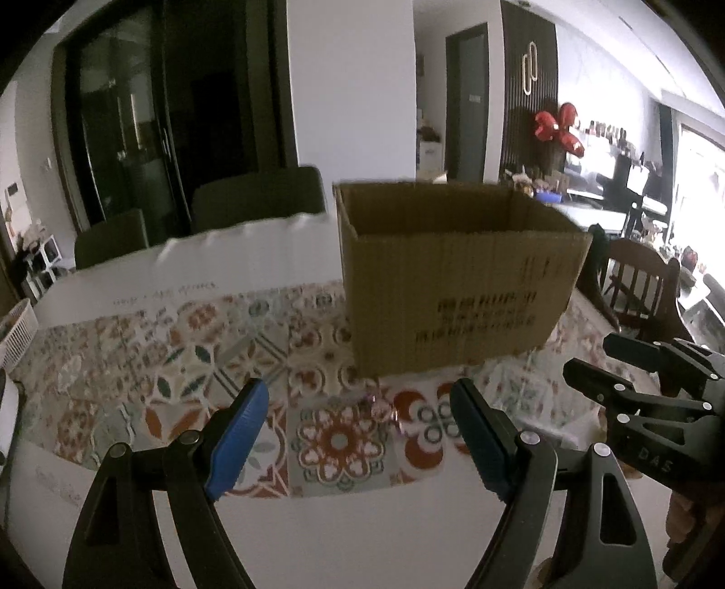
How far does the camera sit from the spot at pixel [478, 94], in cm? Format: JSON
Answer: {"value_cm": 203.2}
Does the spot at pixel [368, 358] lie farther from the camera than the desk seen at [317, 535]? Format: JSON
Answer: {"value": true}
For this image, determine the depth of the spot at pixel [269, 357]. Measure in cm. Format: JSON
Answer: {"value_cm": 29.7}
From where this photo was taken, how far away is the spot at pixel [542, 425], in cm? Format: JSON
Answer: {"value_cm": 21.0}
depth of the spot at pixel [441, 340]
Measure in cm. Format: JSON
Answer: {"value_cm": 24.4}
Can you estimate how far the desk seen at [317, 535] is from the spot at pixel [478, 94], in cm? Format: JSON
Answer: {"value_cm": 327.1}
